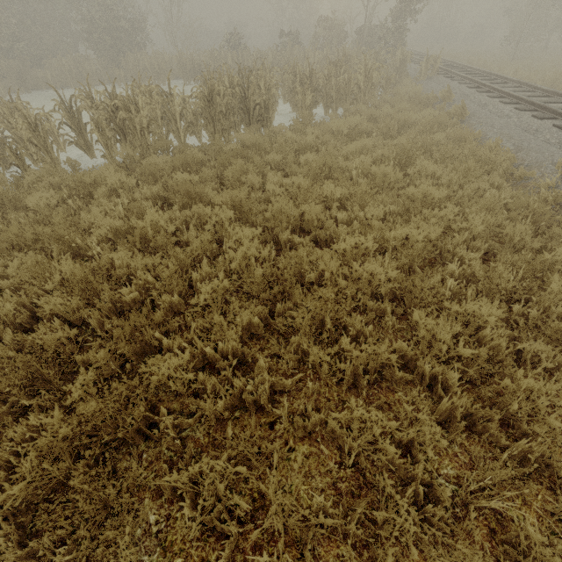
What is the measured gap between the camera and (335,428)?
2555 millimetres

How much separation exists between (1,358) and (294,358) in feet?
11.2

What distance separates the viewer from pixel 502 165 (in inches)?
245

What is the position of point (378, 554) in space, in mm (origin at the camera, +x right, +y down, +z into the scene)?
(726, 2029, 2084)

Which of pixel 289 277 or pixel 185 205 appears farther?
pixel 185 205

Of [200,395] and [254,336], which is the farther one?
[254,336]

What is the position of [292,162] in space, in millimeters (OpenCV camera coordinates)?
(303, -3042, 7184)

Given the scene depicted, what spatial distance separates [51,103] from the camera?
16.7m

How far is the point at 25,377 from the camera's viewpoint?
2865 mm

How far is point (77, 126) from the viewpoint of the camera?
8.20 meters

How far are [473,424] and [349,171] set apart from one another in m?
5.76

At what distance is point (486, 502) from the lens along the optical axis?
2.07 m

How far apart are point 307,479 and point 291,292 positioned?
1932 millimetres

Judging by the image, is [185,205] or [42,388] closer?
[42,388]

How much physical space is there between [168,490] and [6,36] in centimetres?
2853

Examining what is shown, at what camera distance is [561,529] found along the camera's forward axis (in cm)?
215

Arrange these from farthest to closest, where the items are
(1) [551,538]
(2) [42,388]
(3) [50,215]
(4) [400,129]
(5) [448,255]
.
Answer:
1. (4) [400,129]
2. (3) [50,215]
3. (5) [448,255]
4. (2) [42,388]
5. (1) [551,538]

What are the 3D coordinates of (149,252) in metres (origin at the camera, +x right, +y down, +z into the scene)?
(-2.21, -0.48, 4.73)

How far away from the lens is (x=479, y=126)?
28.0ft

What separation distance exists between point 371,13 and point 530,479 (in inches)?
1061

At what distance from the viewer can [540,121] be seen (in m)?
7.92

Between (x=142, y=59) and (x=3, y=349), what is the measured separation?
25346 mm

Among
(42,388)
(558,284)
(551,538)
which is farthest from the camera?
(558,284)
